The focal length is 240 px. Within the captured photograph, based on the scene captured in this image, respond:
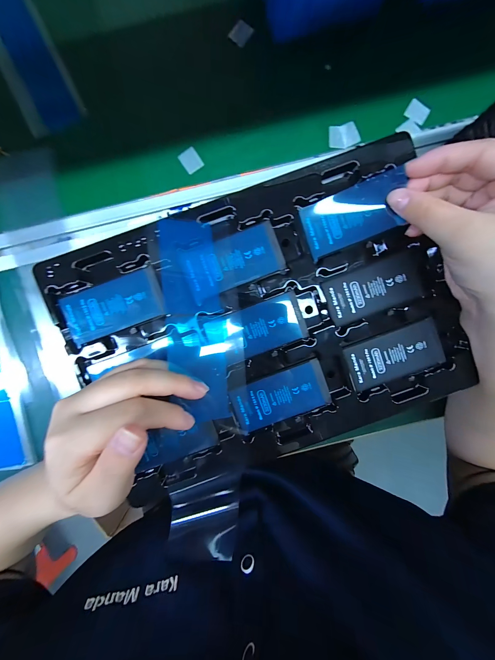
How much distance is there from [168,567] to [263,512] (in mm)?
92

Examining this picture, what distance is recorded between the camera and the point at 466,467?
259mm

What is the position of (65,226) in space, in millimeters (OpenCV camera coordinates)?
(-207, -118, 272)

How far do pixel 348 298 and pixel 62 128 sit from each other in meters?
0.360

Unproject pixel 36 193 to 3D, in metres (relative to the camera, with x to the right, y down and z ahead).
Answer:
(-0.236, -0.152, 0.268)

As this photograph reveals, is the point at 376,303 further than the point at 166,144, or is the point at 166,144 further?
the point at 166,144

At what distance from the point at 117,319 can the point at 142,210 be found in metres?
0.144

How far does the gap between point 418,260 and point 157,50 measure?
360 millimetres

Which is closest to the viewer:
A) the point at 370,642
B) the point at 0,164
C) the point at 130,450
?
the point at 130,450

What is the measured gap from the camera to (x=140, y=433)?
0.123 m

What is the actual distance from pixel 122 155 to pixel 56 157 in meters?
0.069

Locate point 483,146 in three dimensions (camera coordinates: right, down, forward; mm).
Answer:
(145, -113, 148)

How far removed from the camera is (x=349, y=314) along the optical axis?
212mm

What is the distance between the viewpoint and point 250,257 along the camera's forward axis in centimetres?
20.7

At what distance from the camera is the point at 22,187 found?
26.8cm

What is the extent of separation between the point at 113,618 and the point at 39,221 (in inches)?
14.89

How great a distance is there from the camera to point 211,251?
20.6 centimetres

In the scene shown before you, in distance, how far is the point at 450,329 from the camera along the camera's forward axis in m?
0.218

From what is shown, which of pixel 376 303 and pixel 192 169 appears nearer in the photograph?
pixel 376 303

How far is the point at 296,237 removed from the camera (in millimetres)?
208

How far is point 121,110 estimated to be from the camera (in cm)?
27.7

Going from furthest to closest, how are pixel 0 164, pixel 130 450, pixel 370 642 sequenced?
1. pixel 0 164
2. pixel 370 642
3. pixel 130 450

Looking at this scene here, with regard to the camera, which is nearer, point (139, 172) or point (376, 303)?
point (376, 303)
